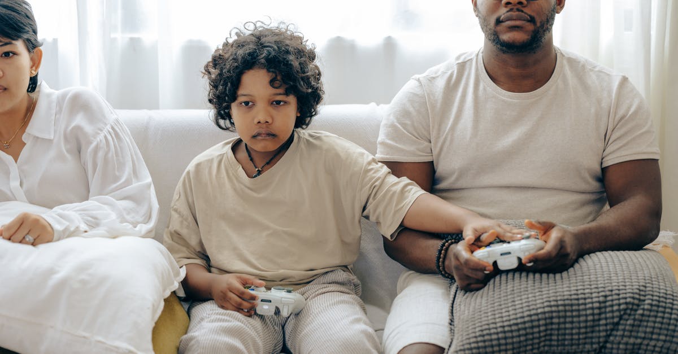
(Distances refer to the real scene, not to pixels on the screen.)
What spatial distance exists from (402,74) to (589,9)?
63cm

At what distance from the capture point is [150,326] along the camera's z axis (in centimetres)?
124

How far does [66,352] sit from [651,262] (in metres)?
1.13

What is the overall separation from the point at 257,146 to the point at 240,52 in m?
0.23

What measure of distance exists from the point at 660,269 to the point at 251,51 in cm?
102

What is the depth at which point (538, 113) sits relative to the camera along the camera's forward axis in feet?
5.43

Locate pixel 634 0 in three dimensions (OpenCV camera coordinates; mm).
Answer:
(937, -561, 2082)

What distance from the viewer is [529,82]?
5.56 ft

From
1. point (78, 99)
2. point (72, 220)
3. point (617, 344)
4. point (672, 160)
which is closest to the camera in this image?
point (617, 344)

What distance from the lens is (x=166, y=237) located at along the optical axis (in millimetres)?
1657

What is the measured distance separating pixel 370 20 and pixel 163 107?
752 mm

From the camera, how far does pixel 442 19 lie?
220 centimetres

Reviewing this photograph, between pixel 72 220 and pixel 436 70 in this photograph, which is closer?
pixel 72 220

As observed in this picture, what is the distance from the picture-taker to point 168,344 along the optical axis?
1357mm

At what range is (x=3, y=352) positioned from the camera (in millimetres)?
1251

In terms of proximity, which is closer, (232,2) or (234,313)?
(234,313)

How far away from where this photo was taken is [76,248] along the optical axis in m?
1.31

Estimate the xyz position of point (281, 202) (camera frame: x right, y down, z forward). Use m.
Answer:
(-0.14, 0.06, 1.63)

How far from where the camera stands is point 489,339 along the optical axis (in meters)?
1.21

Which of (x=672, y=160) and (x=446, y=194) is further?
(x=672, y=160)

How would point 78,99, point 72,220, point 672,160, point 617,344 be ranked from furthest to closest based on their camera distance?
point 672,160 > point 78,99 > point 72,220 > point 617,344

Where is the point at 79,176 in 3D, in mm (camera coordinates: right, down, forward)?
(-653, -1, 1653)

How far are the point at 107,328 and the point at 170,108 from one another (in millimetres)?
1151
